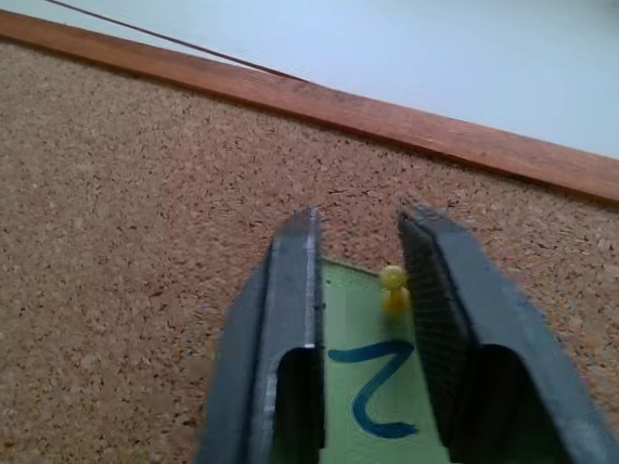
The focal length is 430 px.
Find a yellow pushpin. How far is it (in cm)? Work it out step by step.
Position in the image: (396, 296)
Edges: (392, 265), (396, 315)
Apparent size = √((396 − 392)² + (315 − 265)²) = 50 px
Physical size ≈ 1.2 cm
Depth = focal length × physical size ÷ apparent size = 430 × 1.2 ÷ 50 = 10.3 cm
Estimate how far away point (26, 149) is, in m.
0.148
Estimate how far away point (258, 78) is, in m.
0.165
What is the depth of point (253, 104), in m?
0.157
